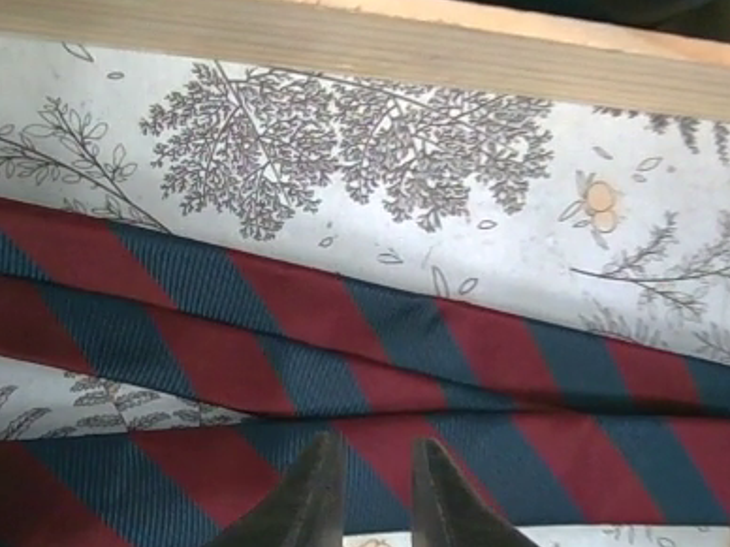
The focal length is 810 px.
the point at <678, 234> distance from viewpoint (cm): 26.7
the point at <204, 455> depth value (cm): 21.5
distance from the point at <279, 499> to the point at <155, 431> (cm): 11.4
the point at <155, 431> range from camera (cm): 21.3
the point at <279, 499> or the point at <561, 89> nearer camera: point at <279, 499>
